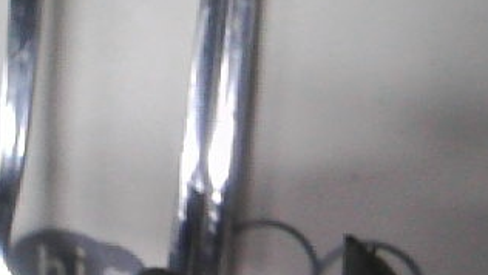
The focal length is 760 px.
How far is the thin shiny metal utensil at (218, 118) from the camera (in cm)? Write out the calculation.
Real span ≈ 1.2 cm
Opposite edges: (187, 115), (247, 122)
Span in the image = √((247 − 187)² + (122 − 115)²) = 60 px
Distance = focal length × real span / span in the image = 760 × 1.2 / 60 = 15.2 cm
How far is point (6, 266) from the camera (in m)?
0.155
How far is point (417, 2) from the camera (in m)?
0.143
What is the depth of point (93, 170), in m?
0.161
